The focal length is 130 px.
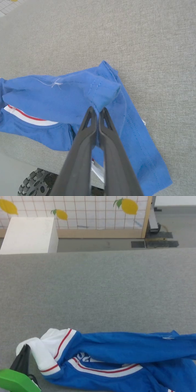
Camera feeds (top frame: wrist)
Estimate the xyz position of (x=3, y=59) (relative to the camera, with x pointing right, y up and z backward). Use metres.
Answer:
(-0.285, 0.116, -0.387)

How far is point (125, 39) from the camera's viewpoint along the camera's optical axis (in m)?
0.21

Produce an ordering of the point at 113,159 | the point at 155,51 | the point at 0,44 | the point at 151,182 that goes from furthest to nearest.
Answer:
1. the point at 0,44
2. the point at 155,51
3. the point at 151,182
4. the point at 113,159

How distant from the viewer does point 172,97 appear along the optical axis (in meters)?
0.18

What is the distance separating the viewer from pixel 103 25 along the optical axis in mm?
239

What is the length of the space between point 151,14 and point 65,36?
16.7 cm

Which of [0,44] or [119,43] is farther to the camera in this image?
[0,44]

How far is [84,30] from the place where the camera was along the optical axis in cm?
25.7

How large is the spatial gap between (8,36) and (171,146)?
510mm

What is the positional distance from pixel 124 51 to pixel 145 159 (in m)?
0.16

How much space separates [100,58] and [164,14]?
4.43 inches

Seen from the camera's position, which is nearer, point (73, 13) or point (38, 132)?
point (38, 132)

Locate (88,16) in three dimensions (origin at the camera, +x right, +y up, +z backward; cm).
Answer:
(-1.8, 15.9, -25.9)

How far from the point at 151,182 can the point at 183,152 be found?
2.12 inches

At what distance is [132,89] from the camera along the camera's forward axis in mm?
199

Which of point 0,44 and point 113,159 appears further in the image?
point 0,44

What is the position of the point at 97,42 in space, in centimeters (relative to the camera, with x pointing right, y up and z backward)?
(0.0, 9.8, -23.7)

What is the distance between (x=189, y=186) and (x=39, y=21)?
43.9cm

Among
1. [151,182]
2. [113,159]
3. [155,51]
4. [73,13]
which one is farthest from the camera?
[73,13]

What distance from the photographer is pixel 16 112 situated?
27.5 centimetres

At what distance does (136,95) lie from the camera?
196 millimetres

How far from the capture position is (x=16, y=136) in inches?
12.53

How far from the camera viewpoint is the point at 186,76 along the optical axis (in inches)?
6.77
